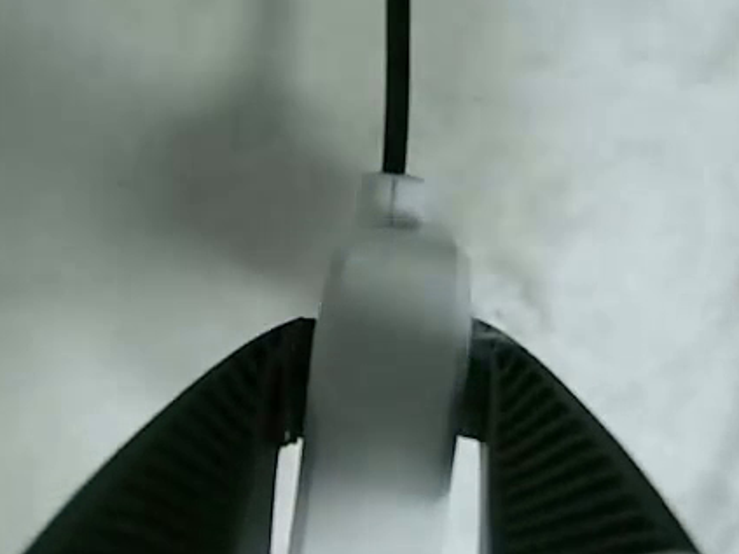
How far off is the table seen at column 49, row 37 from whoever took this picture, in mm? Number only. 118
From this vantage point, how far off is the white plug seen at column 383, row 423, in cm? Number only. 11.2
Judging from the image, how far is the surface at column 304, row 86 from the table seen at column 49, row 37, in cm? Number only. 3.9
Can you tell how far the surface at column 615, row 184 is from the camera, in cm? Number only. 15.0
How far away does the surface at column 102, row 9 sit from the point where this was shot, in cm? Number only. 11.9
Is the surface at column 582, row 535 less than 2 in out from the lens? no
